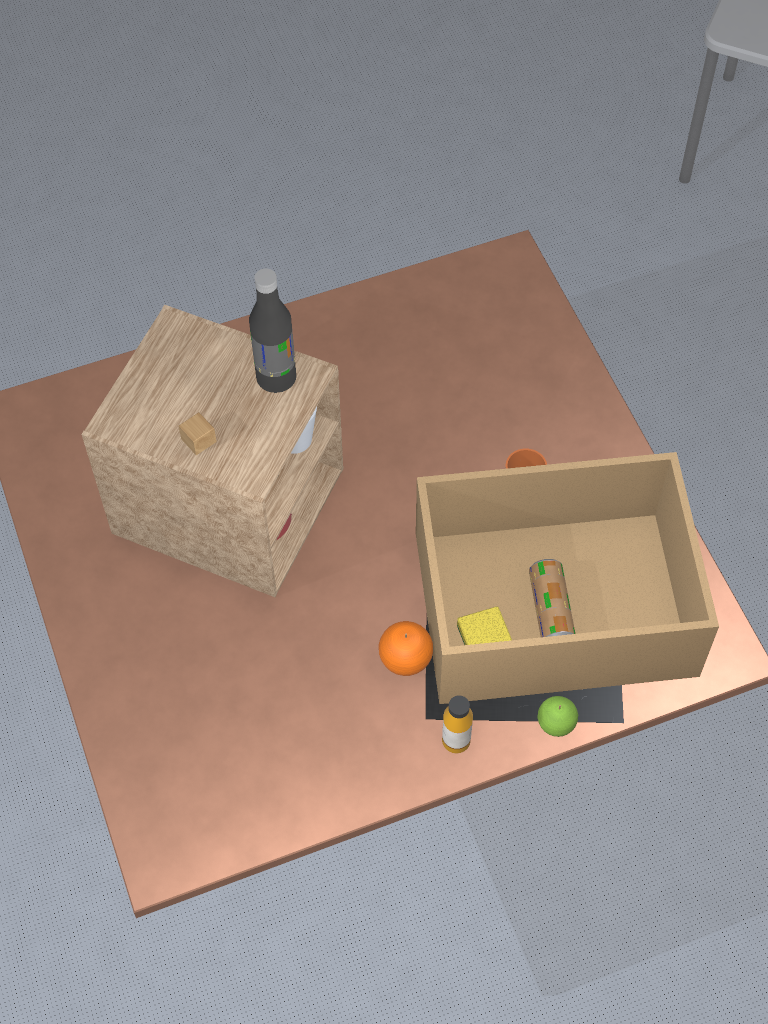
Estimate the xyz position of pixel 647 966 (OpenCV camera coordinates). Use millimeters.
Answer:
(490, 845, 2972)

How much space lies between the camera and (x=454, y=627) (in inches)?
97.57

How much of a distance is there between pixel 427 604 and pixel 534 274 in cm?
71.0

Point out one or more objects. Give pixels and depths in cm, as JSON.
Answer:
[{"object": "bottle", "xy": [271, 336], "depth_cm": 224.5}, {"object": "cube", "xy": [197, 433], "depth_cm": 228.2}]

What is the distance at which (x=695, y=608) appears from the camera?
2371 mm

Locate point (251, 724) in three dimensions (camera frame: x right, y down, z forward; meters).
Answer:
(-0.199, 0.319, 2.402)

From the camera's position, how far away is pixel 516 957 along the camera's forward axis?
9.784 ft

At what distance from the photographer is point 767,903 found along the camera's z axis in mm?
3032

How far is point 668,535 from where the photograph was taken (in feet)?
8.20

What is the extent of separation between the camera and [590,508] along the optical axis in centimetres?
253.8

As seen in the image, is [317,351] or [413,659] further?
[317,351]

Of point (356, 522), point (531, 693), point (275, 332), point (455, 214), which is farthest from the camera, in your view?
point (455, 214)

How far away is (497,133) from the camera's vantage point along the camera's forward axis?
4052 millimetres

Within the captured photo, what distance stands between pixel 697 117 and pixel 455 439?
4.938 ft

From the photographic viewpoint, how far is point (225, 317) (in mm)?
3757

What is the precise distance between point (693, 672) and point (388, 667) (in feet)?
1.52

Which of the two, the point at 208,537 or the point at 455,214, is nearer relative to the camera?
the point at 208,537

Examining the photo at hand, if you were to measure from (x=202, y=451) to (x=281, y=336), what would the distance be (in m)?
0.21
